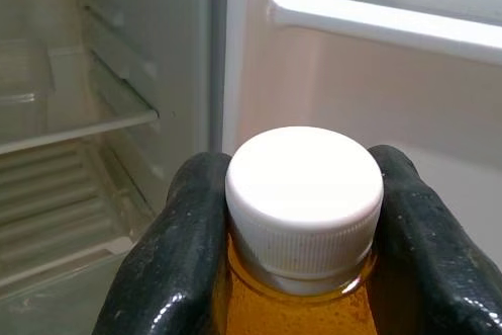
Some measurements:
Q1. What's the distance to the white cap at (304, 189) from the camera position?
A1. 6.9 centimeters.

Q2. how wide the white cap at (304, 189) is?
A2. I'd say 2.5 centimeters.

